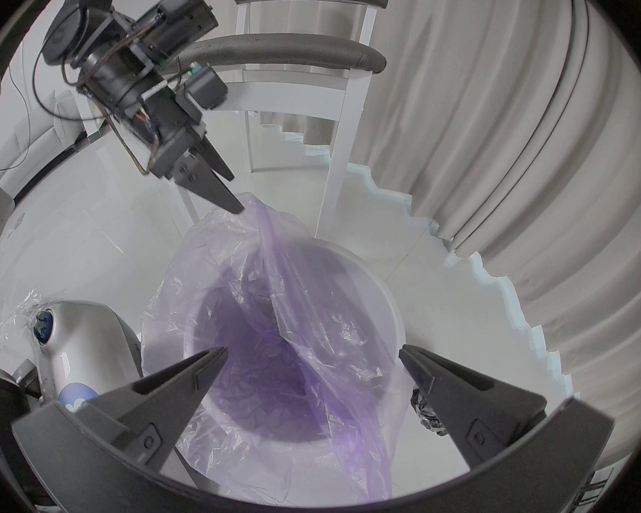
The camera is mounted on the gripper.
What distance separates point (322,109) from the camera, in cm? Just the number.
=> 19.7
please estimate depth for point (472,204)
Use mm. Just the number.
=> 464
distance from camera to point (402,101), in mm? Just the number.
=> 468
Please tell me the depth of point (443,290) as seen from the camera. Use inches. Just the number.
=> 20.2
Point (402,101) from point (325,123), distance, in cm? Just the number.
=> 38.3
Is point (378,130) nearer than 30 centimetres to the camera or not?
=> No.
